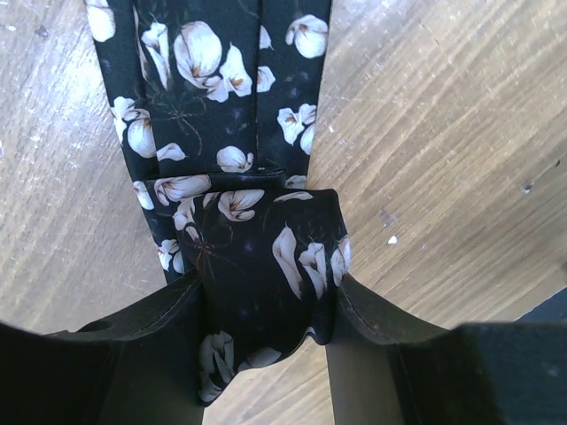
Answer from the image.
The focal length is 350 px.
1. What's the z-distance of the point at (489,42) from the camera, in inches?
Depth: 4.8 in.
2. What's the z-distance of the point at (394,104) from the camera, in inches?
Depth: 5.1 in.
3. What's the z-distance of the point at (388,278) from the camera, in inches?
Depth: 7.4 in.
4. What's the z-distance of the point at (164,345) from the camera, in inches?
Depth: 2.8 in.
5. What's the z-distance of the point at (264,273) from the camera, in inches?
Depth: 3.9 in.
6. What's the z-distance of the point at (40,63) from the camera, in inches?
Depth: 3.9 in.
